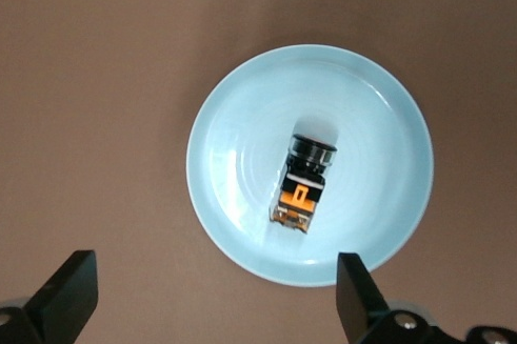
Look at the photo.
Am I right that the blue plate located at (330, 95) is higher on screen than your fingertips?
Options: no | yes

yes

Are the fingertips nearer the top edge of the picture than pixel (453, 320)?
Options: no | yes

yes

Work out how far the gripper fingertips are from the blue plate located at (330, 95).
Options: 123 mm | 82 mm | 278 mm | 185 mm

185 mm

